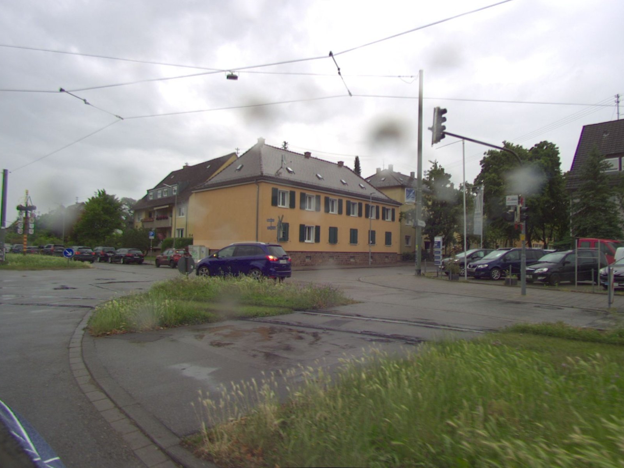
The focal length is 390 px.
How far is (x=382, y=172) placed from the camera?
5636cm

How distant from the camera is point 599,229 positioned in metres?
26.2

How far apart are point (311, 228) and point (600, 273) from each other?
2283 centimetres

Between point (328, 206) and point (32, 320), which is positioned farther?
point (328, 206)

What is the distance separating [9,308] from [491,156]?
116ft

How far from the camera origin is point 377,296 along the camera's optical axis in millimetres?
12259

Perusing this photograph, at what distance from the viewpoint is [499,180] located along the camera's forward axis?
3286cm

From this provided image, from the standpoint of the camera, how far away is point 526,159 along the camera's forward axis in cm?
3336

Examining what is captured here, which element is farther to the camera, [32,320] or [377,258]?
[377,258]

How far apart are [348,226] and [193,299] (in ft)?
92.7

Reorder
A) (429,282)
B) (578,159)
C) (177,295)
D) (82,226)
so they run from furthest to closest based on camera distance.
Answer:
(82,226) → (578,159) → (429,282) → (177,295)

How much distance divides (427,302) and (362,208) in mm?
28523

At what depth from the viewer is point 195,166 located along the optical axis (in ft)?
191

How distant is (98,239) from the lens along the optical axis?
56.2 m

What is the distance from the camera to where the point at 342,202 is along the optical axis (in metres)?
37.3

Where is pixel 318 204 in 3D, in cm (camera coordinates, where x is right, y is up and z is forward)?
(59, 258, 3466)

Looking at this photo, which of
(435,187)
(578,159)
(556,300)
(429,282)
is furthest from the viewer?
(435,187)

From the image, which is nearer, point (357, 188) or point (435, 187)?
point (357, 188)

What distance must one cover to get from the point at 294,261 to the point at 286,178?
1767 cm

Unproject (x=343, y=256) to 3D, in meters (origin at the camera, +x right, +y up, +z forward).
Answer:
(3.01, -2.05, 37.34)

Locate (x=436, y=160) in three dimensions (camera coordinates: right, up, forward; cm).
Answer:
(1554, 892, 4807)

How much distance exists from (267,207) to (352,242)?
11.1m

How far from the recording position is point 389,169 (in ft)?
186
